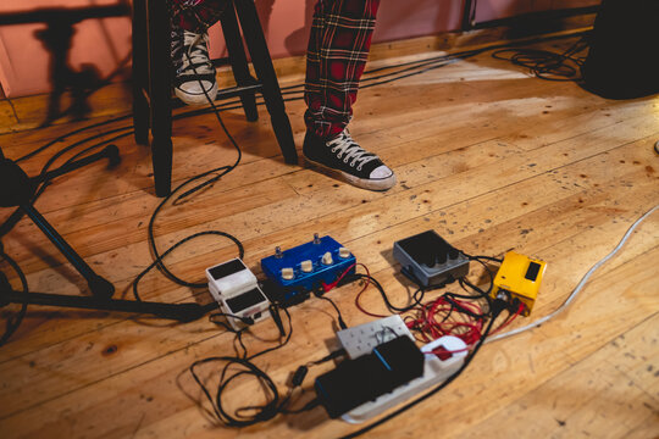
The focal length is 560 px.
[INFO] the blue guitar pedal seen at (308, 267) tip-to-tip length: 0.15m
[INFO] the sneaker's white rubber toe cap seen at (197, 92) longest visible dimension: 0.09m
[INFO] closest between the wooden stool leg seen at (239, 61) and the white power strip seen at (406, 390): The white power strip
[INFO] the black sneaker seen at (348, 161) width across: 0.09m
[INFO] the wooden stool leg seen at (239, 61) span across: 0.04m
[INFO] the wooden stool leg seen at (239, 61) to the black sneaker seen at (348, 161) dist: 0.44m
